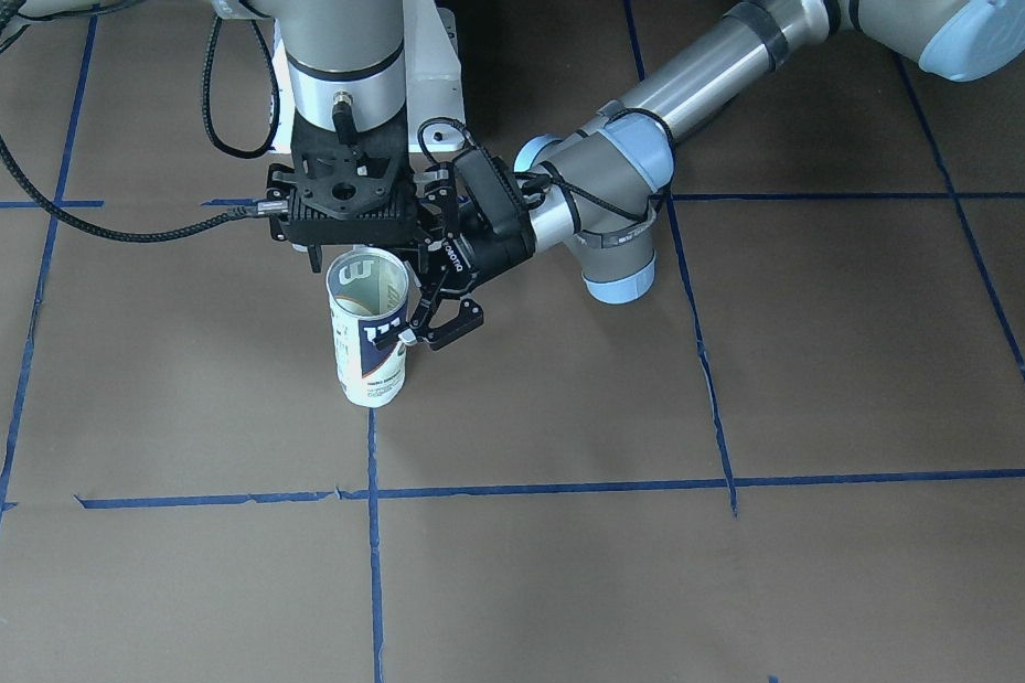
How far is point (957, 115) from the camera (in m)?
1.111
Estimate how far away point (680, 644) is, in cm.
78.0
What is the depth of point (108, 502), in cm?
81.7
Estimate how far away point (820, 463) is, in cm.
87.4
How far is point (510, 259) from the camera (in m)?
0.706
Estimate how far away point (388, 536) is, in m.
0.816
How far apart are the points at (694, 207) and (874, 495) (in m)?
0.425
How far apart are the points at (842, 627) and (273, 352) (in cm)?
69.3
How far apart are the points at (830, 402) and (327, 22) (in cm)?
75.2
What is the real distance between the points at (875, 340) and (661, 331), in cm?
26.9
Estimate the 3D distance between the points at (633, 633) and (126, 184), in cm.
82.3
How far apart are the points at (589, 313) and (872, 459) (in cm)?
36.4
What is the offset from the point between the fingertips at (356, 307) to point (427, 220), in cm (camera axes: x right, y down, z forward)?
6.7, -5.7, -10.9
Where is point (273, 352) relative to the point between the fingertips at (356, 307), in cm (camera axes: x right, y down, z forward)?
-11.5, 3.2, 17.2
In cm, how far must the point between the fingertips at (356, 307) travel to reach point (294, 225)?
24.6
